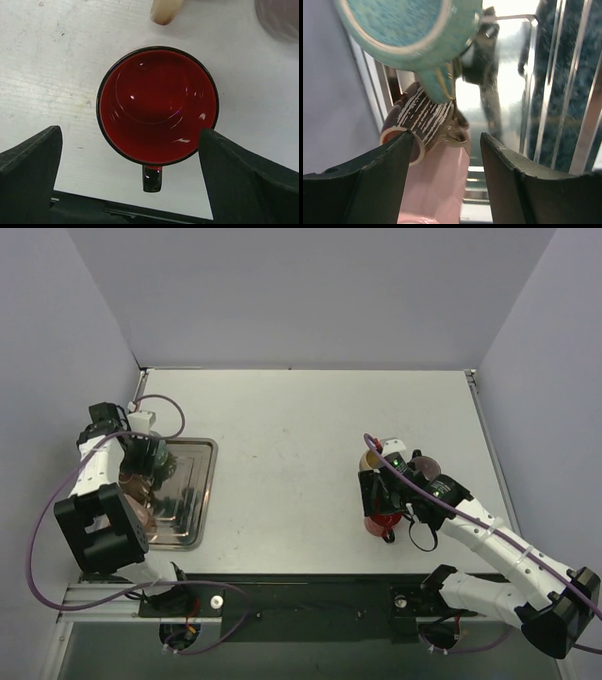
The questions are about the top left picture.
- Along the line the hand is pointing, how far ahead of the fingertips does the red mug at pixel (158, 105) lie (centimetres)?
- 9.2 centimetres
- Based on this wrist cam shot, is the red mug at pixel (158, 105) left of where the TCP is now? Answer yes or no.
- no
